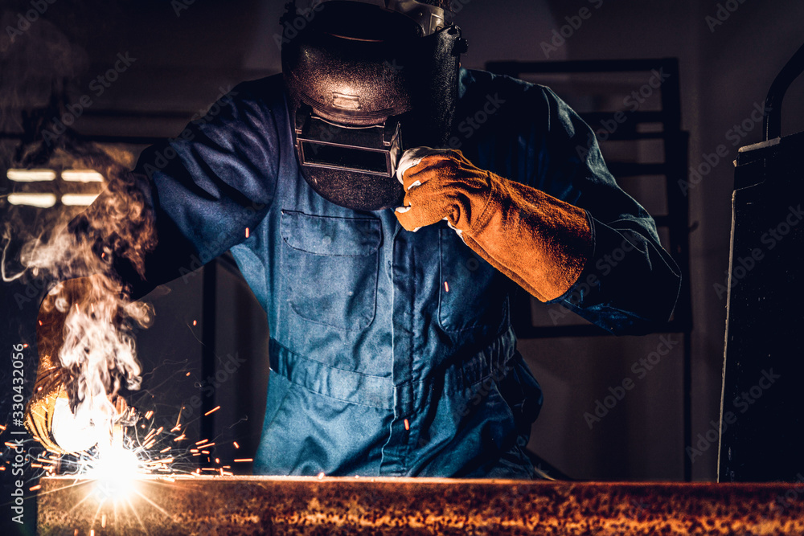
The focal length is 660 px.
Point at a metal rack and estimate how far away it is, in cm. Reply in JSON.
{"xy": [633, 170], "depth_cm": 171.4}
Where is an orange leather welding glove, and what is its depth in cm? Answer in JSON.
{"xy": [497, 219], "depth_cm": 81.2}
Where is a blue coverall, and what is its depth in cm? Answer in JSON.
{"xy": [390, 286], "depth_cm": 94.9}
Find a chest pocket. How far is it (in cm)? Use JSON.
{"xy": [330, 268], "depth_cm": 96.0}
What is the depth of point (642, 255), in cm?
87.0
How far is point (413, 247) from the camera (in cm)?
95.7
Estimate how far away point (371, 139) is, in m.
0.835
